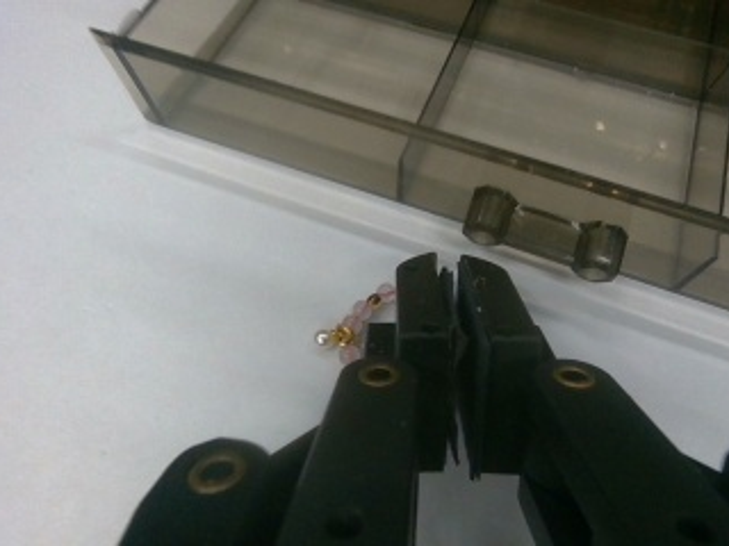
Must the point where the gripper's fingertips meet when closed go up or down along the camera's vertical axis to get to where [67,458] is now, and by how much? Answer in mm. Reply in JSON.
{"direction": "down", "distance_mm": 32}

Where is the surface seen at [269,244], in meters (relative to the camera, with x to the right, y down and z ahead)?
(-0.024, -0.007, 0.128)

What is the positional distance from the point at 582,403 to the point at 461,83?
0.391 feet

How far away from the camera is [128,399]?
11.2 cm

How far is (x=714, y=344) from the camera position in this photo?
0.363 ft

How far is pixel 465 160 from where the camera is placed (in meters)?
0.105

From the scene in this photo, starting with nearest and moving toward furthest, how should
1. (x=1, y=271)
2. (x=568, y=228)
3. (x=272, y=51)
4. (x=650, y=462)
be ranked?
1. (x=650, y=462)
2. (x=568, y=228)
3. (x=1, y=271)
4. (x=272, y=51)

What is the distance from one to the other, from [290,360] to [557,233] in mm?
66

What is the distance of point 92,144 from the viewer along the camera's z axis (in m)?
0.146

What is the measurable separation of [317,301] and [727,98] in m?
0.127

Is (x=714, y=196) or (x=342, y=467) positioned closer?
(x=342, y=467)

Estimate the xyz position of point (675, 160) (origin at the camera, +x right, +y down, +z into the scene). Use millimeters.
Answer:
(89, -32, 135)

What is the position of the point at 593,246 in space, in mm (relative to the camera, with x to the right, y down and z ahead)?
(49, -6, 103)

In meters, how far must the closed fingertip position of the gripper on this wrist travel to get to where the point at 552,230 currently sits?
0.030

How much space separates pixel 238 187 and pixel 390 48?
0.225 feet

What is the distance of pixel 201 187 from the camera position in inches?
5.41

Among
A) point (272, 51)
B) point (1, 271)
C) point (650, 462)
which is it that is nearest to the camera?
point (650, 462)

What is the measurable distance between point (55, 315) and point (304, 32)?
111 millimetres

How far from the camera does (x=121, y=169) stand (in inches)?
5.55

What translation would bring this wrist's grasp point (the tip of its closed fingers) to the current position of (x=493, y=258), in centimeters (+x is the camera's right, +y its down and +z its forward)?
(1.6, -1.0, 1.3)

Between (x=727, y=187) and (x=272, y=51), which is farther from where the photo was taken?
(x=272, y=51)

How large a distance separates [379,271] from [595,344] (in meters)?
0.054

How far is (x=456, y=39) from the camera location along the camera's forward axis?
5.93 inches

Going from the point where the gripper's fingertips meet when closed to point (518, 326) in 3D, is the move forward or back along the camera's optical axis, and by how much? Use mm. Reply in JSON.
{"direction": "back", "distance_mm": 43}

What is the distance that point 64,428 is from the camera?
110 mm

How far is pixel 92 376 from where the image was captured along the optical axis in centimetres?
11.5
